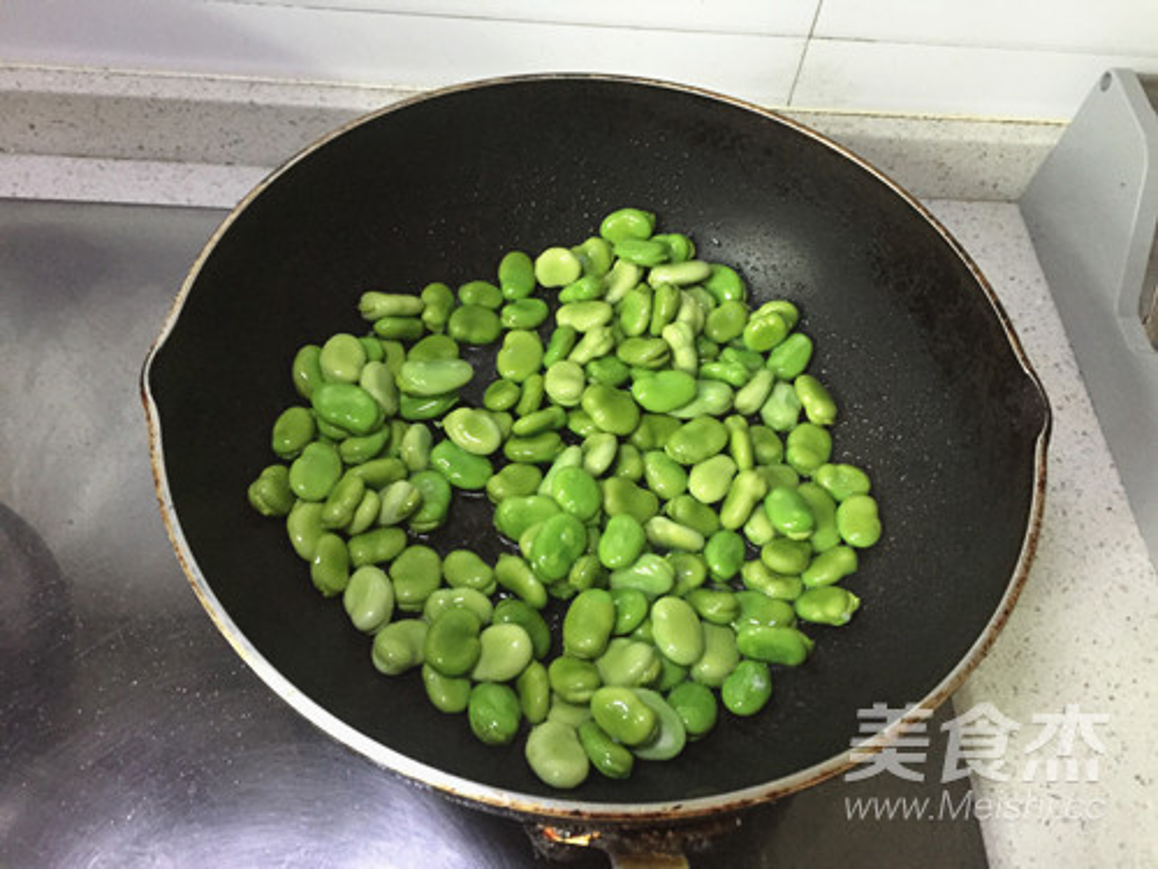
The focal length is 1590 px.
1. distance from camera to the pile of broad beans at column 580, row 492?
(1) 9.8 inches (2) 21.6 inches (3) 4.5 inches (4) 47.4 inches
2
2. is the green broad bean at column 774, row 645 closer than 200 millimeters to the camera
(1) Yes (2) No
2
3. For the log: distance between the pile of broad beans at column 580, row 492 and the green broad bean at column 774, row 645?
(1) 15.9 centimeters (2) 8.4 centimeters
2
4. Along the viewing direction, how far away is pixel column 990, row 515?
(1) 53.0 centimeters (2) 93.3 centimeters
1
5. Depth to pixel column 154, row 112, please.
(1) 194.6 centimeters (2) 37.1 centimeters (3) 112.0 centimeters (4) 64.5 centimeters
4
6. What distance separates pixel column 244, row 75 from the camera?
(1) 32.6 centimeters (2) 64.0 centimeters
2
